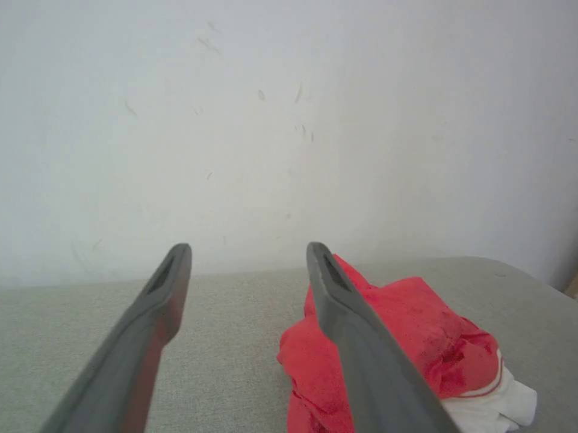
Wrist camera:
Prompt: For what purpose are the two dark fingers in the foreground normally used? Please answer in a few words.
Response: Gripping and picking up objects.

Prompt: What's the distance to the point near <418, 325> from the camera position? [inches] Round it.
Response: 9 inches

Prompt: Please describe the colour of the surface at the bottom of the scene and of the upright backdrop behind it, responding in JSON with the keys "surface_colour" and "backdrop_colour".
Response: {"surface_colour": "grey", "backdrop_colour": "white"}

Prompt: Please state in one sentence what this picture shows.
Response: Two dark gripper fingers are seen in front of a crumpled red fabric item with a white part, which rests on a grey surface before a scuffed white wall or panel.

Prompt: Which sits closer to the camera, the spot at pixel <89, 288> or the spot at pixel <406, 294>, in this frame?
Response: the spot at pixel <406, 294>

